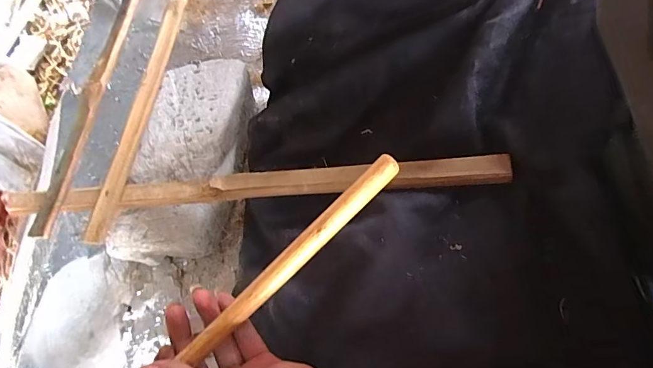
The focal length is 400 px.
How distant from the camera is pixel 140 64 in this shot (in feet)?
1.905

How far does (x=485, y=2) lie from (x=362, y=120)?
0.152m

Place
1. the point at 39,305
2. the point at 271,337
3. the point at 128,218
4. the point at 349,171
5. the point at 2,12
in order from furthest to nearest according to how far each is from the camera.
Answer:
the point at 2,12 > the point at 39,305 > the point at 128,218 > the point at 349,171 > the point at 271,337

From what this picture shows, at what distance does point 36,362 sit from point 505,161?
55.7cm

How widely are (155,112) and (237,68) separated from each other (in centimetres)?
10.6

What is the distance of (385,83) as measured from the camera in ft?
1.263

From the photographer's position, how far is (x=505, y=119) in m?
0.337

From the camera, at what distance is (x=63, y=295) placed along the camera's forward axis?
1.608 ft

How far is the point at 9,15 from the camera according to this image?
1179mm

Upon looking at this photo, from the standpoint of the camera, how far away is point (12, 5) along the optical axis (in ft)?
3.842

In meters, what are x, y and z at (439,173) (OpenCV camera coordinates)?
(0.100, -0.009, 0.348)

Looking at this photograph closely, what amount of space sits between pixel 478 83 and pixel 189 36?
0.429 meters

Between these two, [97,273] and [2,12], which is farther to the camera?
[2,12]

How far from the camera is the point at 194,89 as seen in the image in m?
0.461

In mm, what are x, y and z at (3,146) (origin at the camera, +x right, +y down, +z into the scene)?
(-750, -87, 941)

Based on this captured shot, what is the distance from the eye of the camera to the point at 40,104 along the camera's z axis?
1.091 metres

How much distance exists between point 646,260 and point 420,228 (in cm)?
16.2

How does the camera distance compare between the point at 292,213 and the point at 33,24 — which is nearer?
the point at 292,213

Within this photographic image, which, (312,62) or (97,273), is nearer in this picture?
(312,62)

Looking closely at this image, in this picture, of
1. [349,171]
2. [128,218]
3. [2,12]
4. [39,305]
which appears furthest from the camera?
[2,12]

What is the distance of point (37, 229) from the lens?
423mm

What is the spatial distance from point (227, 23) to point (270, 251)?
0.374 meters

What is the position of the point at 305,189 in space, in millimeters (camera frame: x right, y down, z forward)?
(-19, 6, 374)
